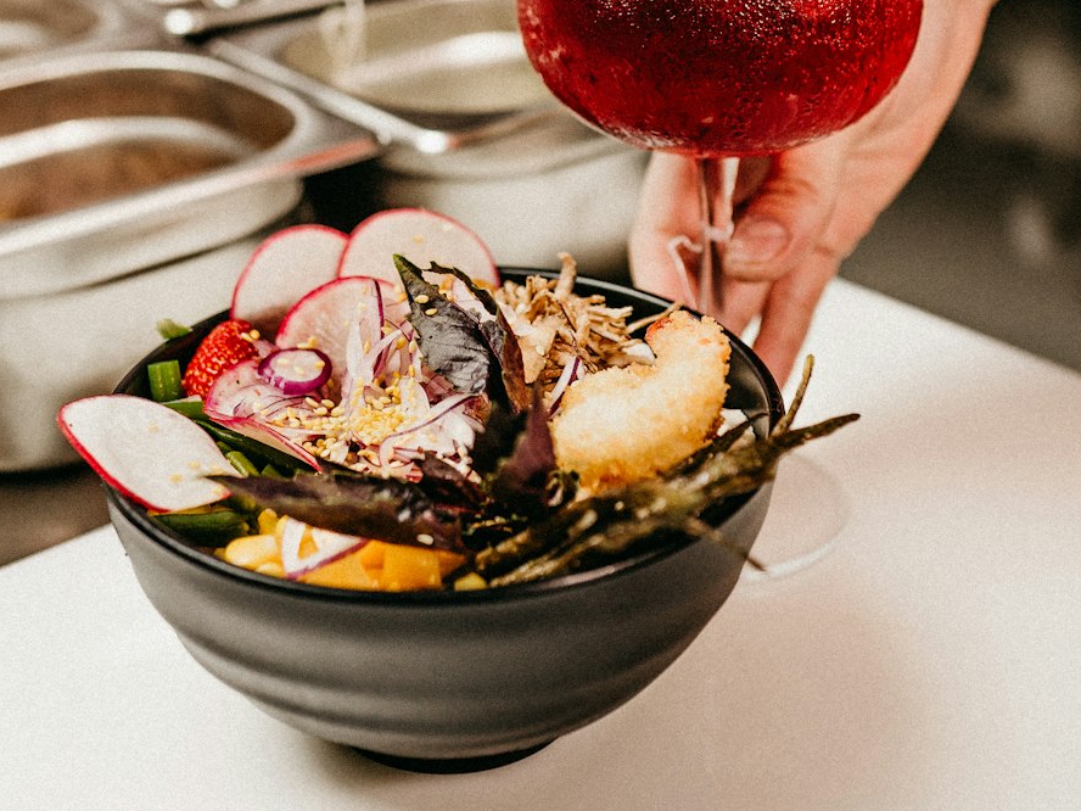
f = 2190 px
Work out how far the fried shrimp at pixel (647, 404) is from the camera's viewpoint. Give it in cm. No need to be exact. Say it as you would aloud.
forty-seven centimetres
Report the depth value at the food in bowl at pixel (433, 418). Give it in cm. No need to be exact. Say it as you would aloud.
forty-eight centimetres
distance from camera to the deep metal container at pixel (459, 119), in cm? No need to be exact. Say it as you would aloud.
seventy-three centimetres
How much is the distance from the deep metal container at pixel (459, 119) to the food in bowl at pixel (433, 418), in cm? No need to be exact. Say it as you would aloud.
twenty-six centimetres
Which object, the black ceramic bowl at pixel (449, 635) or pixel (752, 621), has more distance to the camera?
pixel (752, 621)
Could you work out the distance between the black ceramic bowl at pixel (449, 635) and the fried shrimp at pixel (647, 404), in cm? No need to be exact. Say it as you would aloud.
seven centimetres
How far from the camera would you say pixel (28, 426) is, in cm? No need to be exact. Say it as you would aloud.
sixty-two centimetres
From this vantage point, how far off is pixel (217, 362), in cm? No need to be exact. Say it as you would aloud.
fifty-two centimetres
